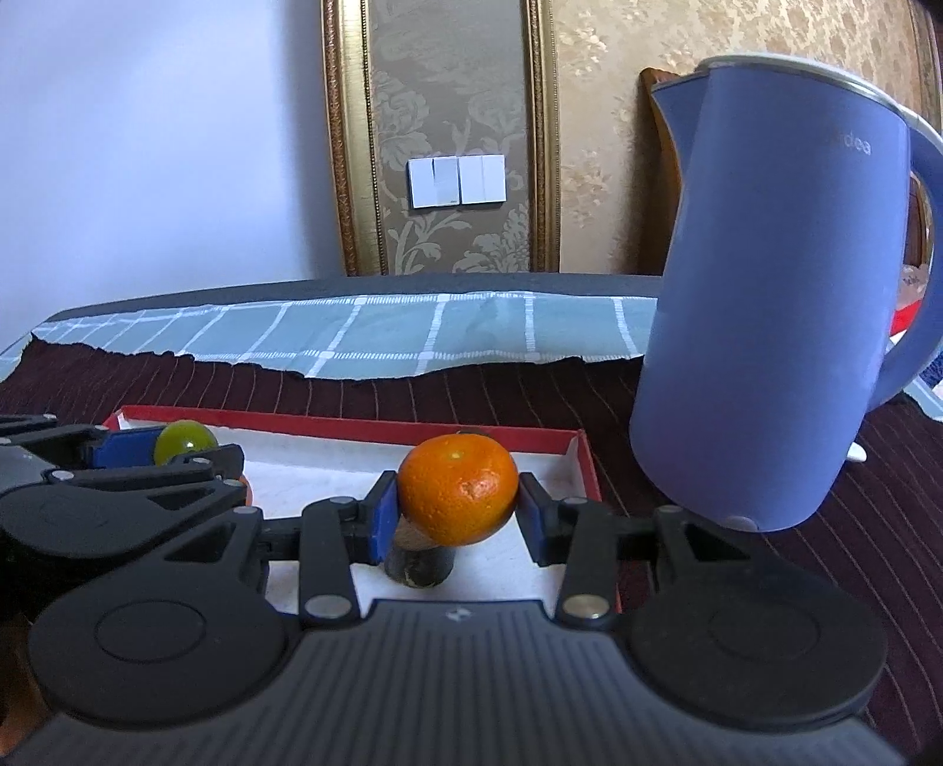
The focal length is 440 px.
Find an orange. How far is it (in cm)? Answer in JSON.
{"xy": [457, 482], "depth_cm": 12.5}
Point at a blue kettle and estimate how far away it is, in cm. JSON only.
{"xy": [764, 368], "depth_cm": 16.2}
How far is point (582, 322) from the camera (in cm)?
40.7
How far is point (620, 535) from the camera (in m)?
0.09
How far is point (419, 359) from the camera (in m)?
0.37
